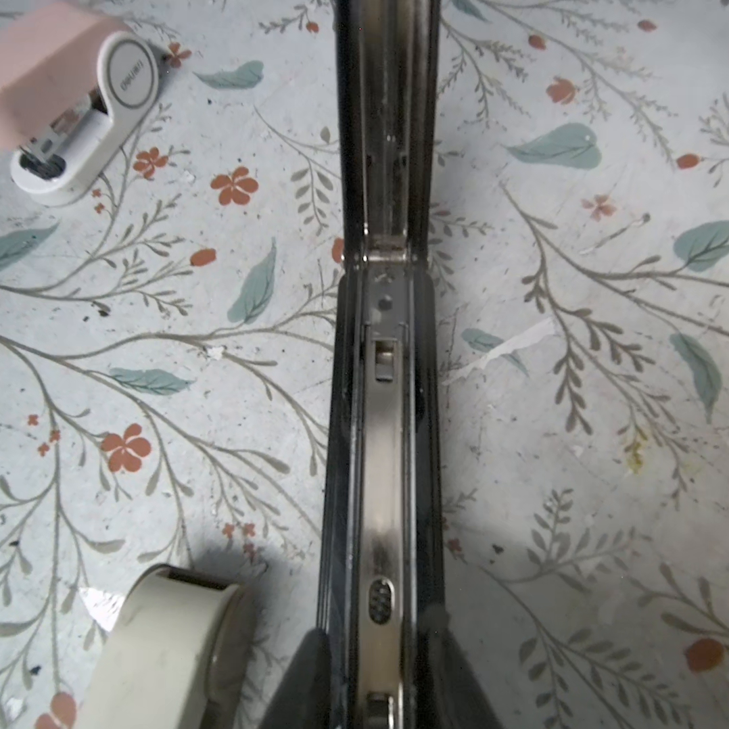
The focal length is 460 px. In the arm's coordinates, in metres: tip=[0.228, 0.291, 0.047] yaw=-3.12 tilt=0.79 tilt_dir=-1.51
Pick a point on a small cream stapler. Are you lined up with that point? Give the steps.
Small cream stapler: at (155, 688)
Spot straight below the gripper: (374, 655)
Gap right in the picture ≈ -0.047 m
Gap up in the picture ≈ -0.007 m
Picture right, in the arm's axes = (cos(yaw), sin(yaw)) = (cos(-3.12), sin(-3.12)) = (-1.000, -0.022)
Picture up, in the arm's axes = (-sin(yaw), cos(yaw)) = (0.022, -1.000)
Move = gap right × picture right + gap up × picture up = -0.047 × (-1.000, -0.022) + (-0.007) × (0.022, -1.000) = (0.047, 0.008) m
Goal = tip + move = (0.228, 0.291) + (0.047, 0.008) = (0.275, 0.299) m
Distance to move = √(0.047² + 0.008²) = 0.048 m
Lined up (within 0.02 m)? 0.048 ≥ 0.02, so no
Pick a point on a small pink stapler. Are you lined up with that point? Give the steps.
Small pink stapler: at (49, 92)
Spot straight below the gripper: (374, 655)
Gap right in the picture ≈ -0.106 m
Gap up in the picture ≈ 0.155 m
Picture right, in the arm's axes = (cos(yaw), sin(yaw)) = (cos(-3.12), sin(-3.12)) = (-1.000, -0.022)
Picture up, in the arm's axes = (-sin(yaw), cos(yaw)) = (0.022, -1.000)
Move = gap right × picture right + gap up × picture up = -0.106 × (-1.000, -0.022) + 0.155 × (0.022, -1.000) = (0.109, -0.153) m
Goal = tip + move = (0.228, 0.291) + (0.109, -0.153) = (0.337, 0.138) m
Distance to move = √(0.109² + (-0.153)²) = 0.188 m
Lined up (within 0.02 m)? 0.188 ≥ 0.02, so no
